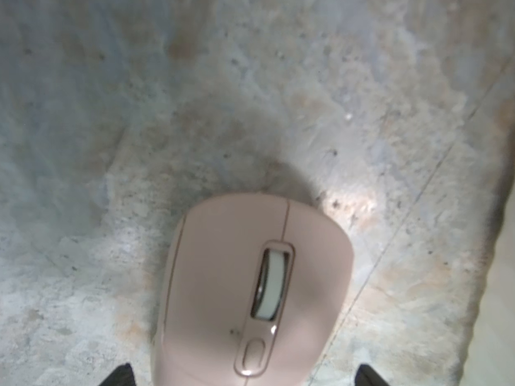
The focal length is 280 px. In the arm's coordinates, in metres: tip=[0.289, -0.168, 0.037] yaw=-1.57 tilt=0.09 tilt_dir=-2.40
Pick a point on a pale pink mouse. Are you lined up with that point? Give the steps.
Pale pink mouse: pixel (250, 312)
Spot straight below the gripper: (238, 305)
Gap right in the picture ≈ 0.003 m
Gap up in the picture ≈ 0.026 m, ignoring height (the point only appears below the landing spot because of the viewpoint)
Picture right, in the arm's axes = (cos(yaw), sin(yaw)) = (cos(-1.57), sin(-1.57)) = (0.001, -1.000)
Picture up, in the arm's axes = (-sin(yaw), cos(yaw)) = (1.000, 0.001)
Move = gap right × picture right + gap up × picture up = 0.003 × (0.001, -1.000) + 0.026 × (1.000, 0.001) = (0.026, -0.003) m
Target = tip + move = (0.289, -0.168) + (0.026, -0.003) = (0.315, -0.171) m
Length of the move = √(0.026² + (-0.003)²) = 0.026 m
Lined up (within 0.02 m)? 0.026 ≥ 0.02, so no
